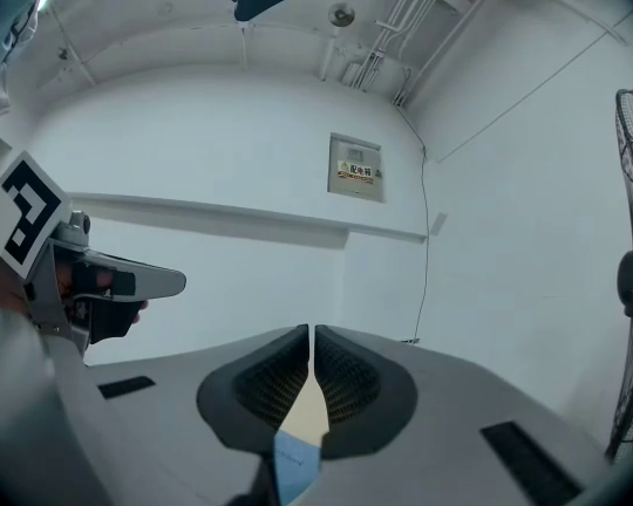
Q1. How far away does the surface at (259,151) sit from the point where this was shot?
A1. 1.078 m.

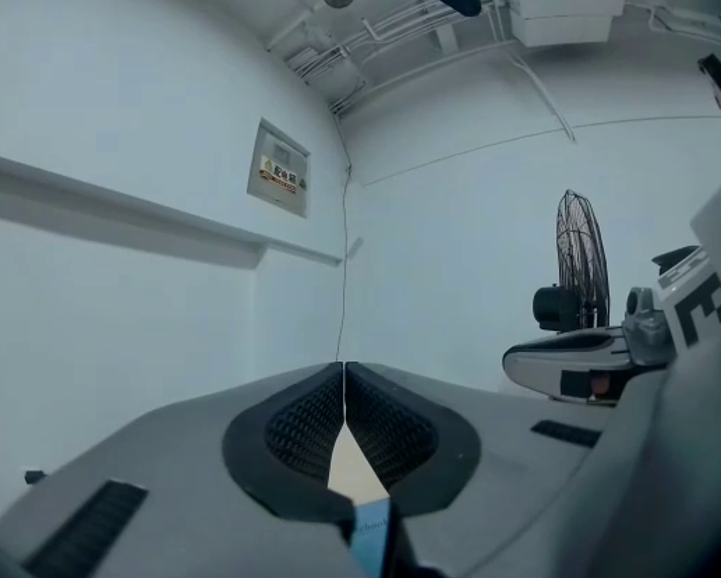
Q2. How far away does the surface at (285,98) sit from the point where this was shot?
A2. 1.126 m.

